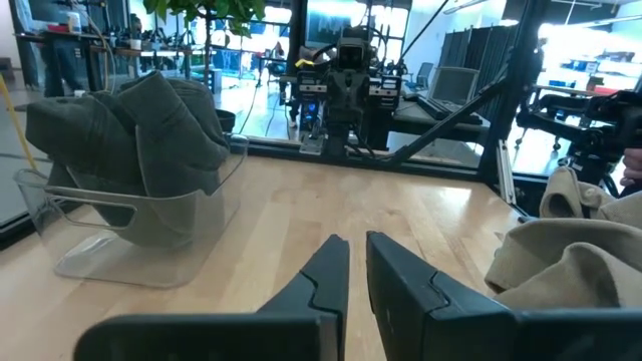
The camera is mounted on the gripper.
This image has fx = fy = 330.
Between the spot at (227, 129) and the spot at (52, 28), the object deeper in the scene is the spot at (52, 28).
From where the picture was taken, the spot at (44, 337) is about 26.1 cm away.
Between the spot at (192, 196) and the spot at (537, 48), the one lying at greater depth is the spot at (537, 48).
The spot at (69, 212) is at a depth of 31.8 cm.
